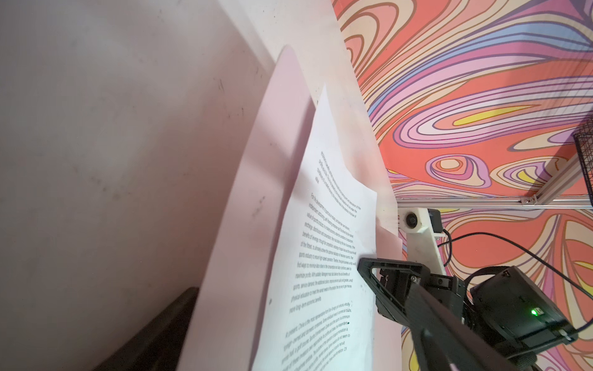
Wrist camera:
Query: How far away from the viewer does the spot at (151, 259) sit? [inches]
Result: 3.4 inches
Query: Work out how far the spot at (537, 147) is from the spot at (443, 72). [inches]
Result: 15.1 inches
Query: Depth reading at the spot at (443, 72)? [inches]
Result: 15.5 inches
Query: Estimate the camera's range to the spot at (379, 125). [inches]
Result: 21.4 inches
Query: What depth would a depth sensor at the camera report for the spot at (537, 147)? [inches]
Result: 20.8 inches
